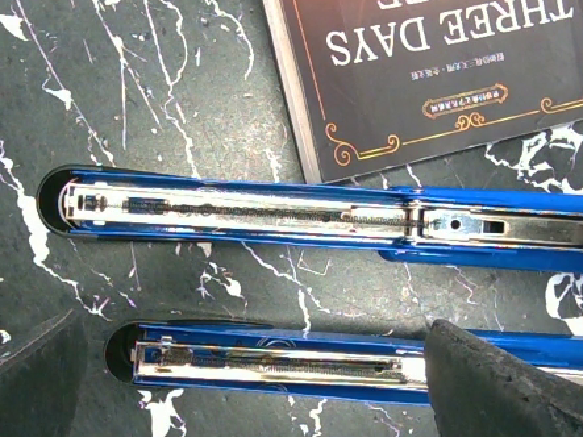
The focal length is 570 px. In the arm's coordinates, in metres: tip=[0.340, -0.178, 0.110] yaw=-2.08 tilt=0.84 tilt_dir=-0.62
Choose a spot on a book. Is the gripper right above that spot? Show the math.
Book: pixel (440, 33)
Going straight down, the gripper lands at: (228, 292)
Gap right in the picture ≈ 0.086 m
Gap up in the picture ≈ 0.106 m
Picture right, in the arm's axes = (cos(yaw), sin(yaw)) = (cos(-2.08), sin(-2.08)) = (-0.487, -0.873)
Picture up, in the arm's axes = (-sin(yaw), cos(yaw)) = (0.873, -0.487)
Move = gap right × picture right + gap up × picture up = 0.086 × (-0.487, -0.873) + 0.106 × (0.873, -0.487) = (0.051, -0.127) m
Target = tip + move = (0.340, -0.178) + (0.051, -0.127) = (0.391, -0.305) m
Distance to move = √(0.051² + (-0.127)²) = 0.137 m
Lined up (within 0.02 m)? 0.137 ≥ 0.02, so no
